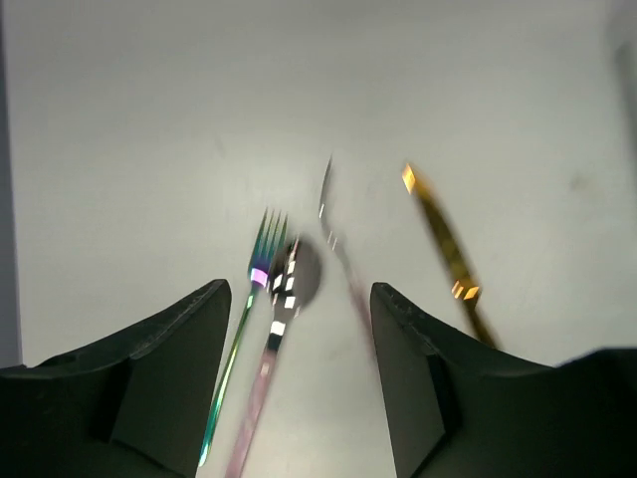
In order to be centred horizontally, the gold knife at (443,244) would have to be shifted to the left.
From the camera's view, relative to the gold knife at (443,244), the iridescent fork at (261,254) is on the left.
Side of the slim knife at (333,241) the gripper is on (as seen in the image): left
